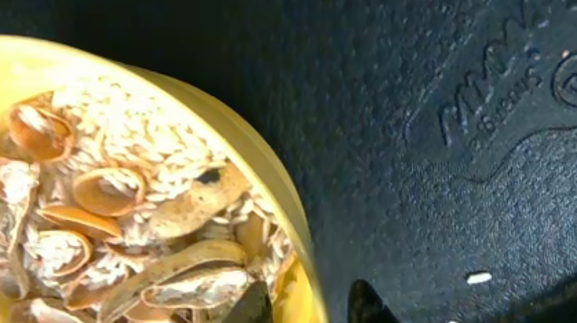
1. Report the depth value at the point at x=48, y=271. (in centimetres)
13.1 centimetres
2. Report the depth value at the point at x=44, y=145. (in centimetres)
11.9 centimetres
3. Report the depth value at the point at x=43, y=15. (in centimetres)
12.9 centimetres
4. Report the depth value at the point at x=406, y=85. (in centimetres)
11.3 centimetres
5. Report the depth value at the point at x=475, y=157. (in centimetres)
11.5 centimetres
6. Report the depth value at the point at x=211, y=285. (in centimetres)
12.0 centimetres
